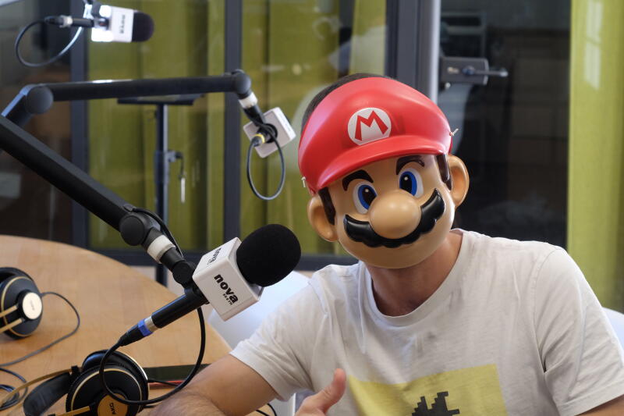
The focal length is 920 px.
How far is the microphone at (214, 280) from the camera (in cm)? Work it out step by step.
Opposite edges: (118, 343), (298, 241)
True size parallel to the image plane ≈ 24.2 cm
Apparent size = √((298 - 118)² + (343 - 241)²) = 207 px
Depth = focal length · true size / apparent size = 920 · 24.2 / 207 = 107.6 cm
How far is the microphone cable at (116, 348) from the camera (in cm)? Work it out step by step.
Opposite edges: (100, 383), (206, 338)
True size parallel to the image plane ≈ 13.6 cm
Apparent size = √((206 - 100)² + (383 - 338)²) = 115 px
Depth = focal length · true size / apparent size = 920 · 13.6 / 115 = 108.8 cm
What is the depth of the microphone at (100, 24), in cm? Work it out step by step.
Opposite edges: (44, 18), (149, 39)
True size parallel to the image plane ≈ 20.6 cm
Apparent size = √((149 - 44)² + (39 - 18)²) = 107 px
Depth = focal length · true size / apparent size = 920 · 20.6 / 107 = 177.1 cm
